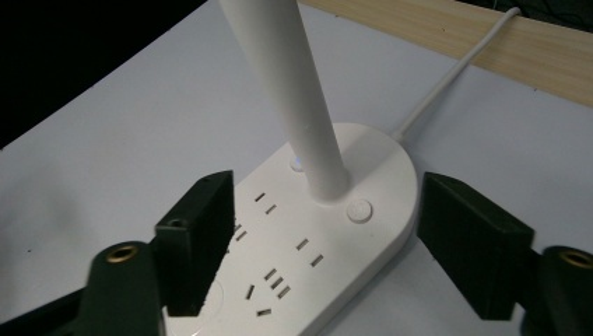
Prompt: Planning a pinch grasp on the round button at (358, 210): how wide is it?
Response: about 1.4cm

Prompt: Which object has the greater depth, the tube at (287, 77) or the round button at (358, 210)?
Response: the round button

